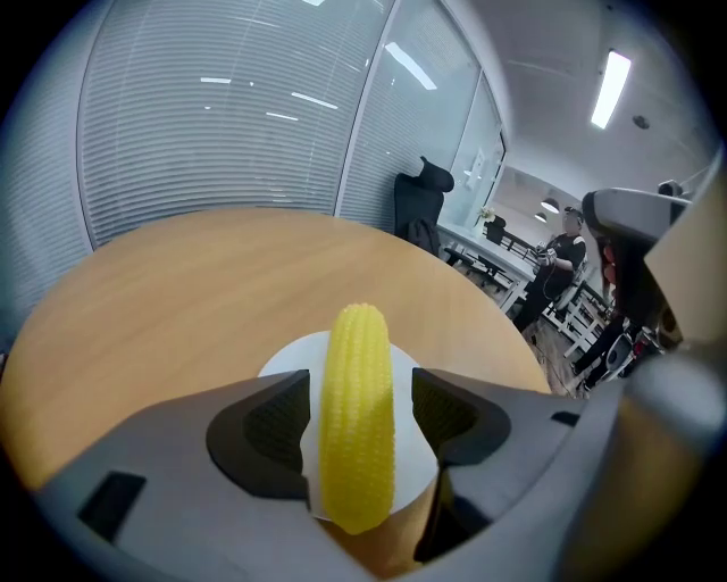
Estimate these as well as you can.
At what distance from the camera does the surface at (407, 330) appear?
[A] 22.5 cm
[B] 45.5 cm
A
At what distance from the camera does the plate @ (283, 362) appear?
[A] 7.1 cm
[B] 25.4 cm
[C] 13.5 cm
C
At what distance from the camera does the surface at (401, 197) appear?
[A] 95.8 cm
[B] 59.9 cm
A
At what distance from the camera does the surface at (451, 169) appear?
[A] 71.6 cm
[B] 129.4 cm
B
